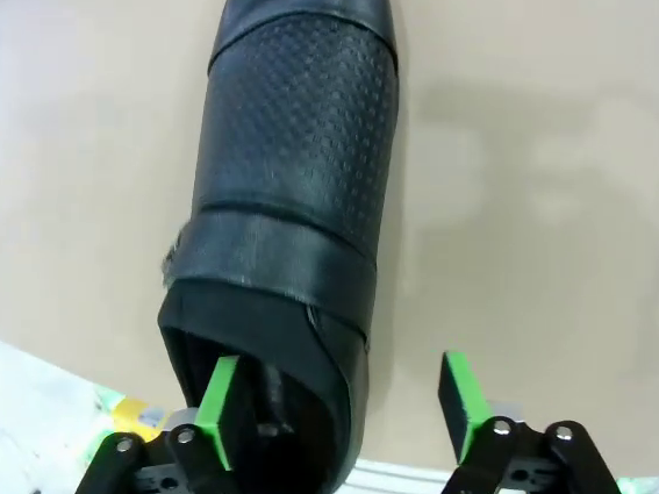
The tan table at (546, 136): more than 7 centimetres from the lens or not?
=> Yes.
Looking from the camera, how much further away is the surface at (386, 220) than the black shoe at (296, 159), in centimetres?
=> 6.5 centimetres.
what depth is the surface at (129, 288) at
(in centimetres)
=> 25.4 centimetres.
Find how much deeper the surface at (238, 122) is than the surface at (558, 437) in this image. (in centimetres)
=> 5.6 centimetres.
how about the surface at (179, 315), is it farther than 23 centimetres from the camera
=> No.
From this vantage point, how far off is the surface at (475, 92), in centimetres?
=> 17.1 centimetres.
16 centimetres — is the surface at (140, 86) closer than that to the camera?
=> No.
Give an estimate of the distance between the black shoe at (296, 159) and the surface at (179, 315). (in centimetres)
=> 6.1 centimetres.
